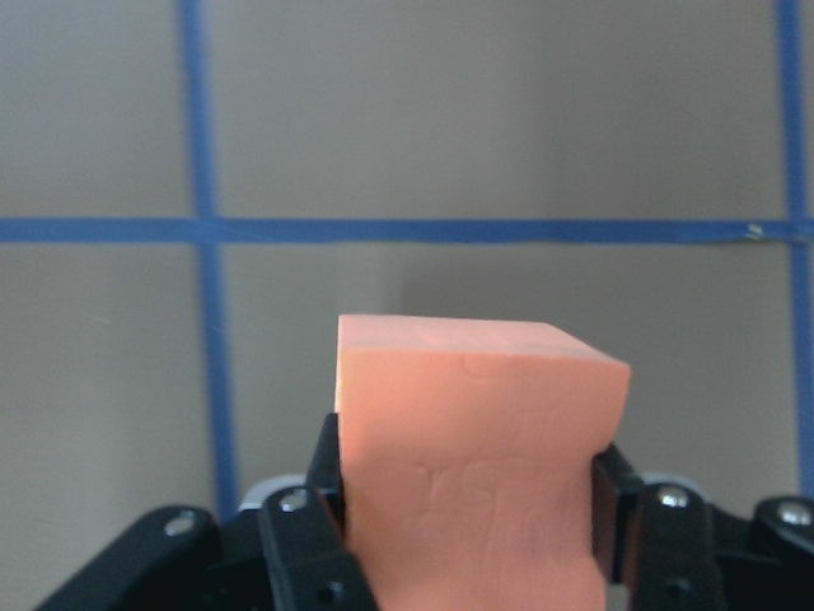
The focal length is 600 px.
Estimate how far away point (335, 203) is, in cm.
22.0
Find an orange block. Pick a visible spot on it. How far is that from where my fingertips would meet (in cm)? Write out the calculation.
Where the fingertips would meet: at (460, 448), depth ≈ 15.9 cm
Orange block: at (476, 423), depth ≈ 12.7 cm
Forward = object depth - fingertip depth = 12.7 - 15.9 = -3.2 cm
Right of the fingertips ≈ 0.1 cm
Down from the fingertips ≈ -1.3 cm
Distance = √(forward² + right² + down²) = √((-3.2)² + 0.1² + (-1.3)²) = 3.5 cm
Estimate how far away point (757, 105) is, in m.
0.235
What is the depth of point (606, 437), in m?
0.131
